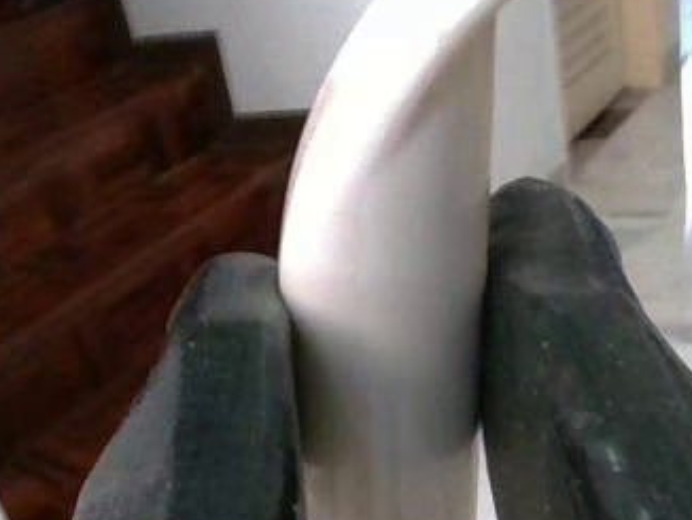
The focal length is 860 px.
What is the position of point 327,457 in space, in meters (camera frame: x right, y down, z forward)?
(-0.002, 0.021, 0.090)

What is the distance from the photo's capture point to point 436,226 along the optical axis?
0.075 m

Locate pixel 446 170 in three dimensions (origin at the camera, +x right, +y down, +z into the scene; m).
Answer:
(0.008, -0.008, 0.073)

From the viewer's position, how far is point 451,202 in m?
0.075

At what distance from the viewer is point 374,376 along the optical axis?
0.271 feet

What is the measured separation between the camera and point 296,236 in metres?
0.081

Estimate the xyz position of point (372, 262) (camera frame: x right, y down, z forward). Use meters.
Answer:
(0.002, 0.000, 0.076)

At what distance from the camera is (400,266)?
0.251 ft

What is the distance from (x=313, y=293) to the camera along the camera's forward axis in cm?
8.0

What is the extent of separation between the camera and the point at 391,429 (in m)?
0.086

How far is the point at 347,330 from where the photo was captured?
0.264 ft

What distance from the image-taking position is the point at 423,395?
84mm
